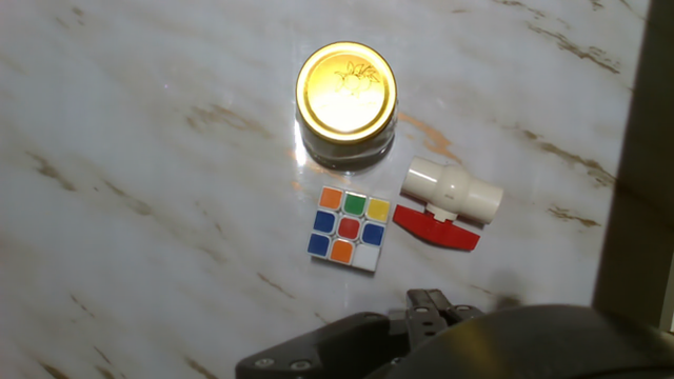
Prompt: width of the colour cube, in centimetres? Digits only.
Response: 5.2

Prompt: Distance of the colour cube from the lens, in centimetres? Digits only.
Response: 35.8

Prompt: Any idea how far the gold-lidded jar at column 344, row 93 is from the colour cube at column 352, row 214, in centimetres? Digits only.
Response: 9.0

